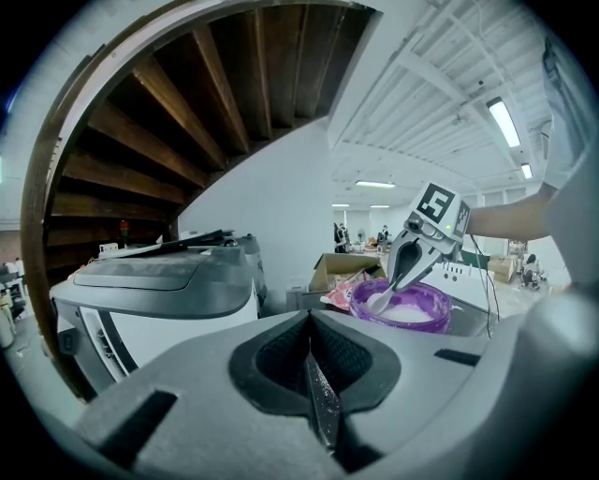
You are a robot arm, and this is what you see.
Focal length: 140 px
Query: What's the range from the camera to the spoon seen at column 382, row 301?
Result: approx. 23 cm
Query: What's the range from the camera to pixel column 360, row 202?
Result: approx. 469 cm
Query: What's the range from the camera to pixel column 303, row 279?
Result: approx. 122 cm
